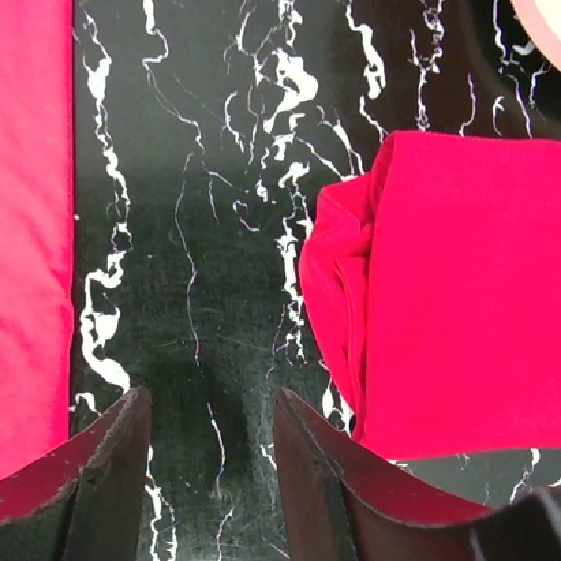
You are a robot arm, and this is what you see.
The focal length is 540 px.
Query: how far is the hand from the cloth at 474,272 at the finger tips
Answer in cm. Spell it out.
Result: Twenty-two centimetres
